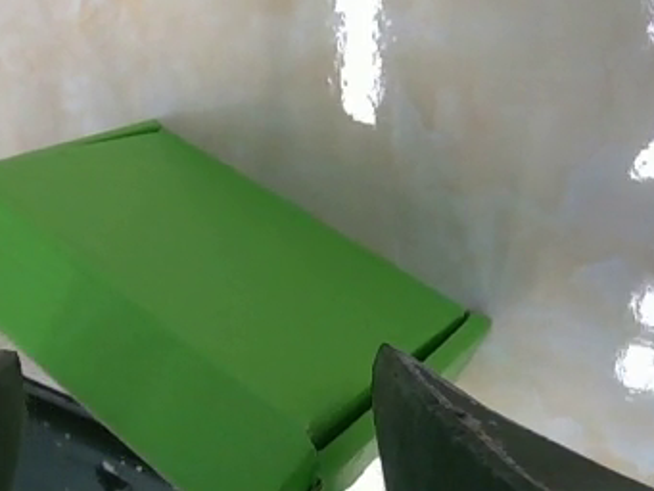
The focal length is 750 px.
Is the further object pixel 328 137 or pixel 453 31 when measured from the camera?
pixel 328 137

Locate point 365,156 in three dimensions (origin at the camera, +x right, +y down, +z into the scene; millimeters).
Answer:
(10, -25, 214)

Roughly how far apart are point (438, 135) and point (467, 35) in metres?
0.026

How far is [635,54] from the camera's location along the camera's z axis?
172mm

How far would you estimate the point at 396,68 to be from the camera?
202mm

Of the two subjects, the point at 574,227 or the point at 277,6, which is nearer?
the point at 574,227

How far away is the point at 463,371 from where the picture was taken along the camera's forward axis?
0.216 meters

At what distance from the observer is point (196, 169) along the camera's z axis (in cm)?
23.2

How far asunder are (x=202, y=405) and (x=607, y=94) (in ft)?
0.368

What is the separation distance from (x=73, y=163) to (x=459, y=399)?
138 millimetres

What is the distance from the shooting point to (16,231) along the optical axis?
0.573 ft

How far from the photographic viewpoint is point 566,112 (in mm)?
183

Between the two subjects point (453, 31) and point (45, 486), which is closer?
point (453, 31)

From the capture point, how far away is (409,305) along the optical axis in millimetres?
203

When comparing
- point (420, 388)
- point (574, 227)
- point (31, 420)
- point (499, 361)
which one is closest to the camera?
point (420, 388)

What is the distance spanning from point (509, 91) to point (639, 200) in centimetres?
3.9

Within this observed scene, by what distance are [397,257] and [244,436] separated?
8.5cm

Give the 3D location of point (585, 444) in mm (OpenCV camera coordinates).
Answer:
(66, 51, 203)

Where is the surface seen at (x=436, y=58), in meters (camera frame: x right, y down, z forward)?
(0.027, -0.047, 0.196)

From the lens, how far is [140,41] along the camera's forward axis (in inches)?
9.75

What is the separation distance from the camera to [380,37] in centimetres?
20.2

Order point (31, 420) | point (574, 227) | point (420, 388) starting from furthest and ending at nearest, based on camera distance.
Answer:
point (31, 420), point (574, 227), point (420, 388)

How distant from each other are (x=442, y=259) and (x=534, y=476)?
0.123m
